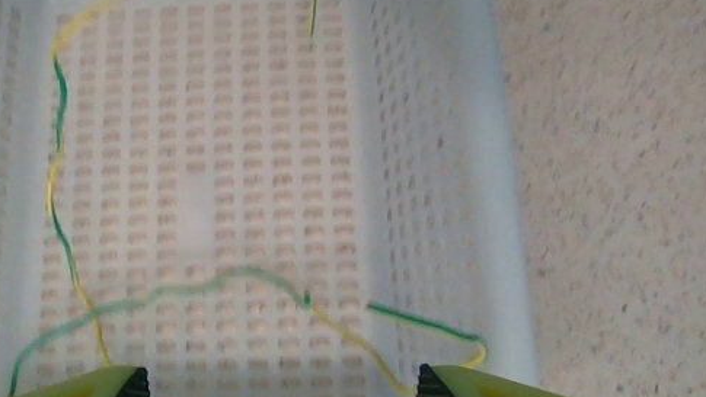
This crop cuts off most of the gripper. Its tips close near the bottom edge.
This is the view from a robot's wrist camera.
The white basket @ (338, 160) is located 22.6 cm from the end effector's fingertips.
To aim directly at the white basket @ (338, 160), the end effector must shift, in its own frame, down.
